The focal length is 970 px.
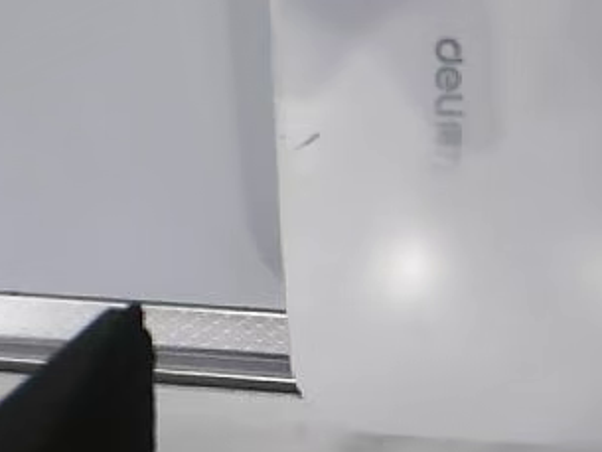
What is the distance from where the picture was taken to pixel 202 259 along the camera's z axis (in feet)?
0.72

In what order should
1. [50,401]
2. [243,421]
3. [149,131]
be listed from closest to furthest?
[50,401], [149,131], [243,421]

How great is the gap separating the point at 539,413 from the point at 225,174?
83 mm

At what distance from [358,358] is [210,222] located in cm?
5.2

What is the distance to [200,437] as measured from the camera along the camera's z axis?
244 mm

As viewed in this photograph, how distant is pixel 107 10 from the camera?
0.680ft

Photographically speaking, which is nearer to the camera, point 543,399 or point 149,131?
point 543,399

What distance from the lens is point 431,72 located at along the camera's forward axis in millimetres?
161

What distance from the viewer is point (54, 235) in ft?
0.74

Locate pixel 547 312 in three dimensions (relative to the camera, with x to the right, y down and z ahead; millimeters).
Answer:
(44, 16, 171)

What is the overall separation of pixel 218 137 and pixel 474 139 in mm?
68

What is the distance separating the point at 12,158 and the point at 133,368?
0.12m

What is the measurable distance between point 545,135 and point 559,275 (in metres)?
0.03

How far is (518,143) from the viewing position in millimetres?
161

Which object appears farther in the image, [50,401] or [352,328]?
[352,328]

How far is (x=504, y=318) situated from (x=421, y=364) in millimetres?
18

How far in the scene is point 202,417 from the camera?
0.794 ft

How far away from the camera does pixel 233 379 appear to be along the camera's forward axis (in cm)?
21.9

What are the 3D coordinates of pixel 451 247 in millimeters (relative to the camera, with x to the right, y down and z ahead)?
(26, 4, 170)

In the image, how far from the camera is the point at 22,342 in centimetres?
23.2

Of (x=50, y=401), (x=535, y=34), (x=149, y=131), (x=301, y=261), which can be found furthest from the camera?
(x=149, y=131)

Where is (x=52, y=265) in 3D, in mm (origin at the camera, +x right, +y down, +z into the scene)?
(-56, 9, 228)

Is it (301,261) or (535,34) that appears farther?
(301,261)
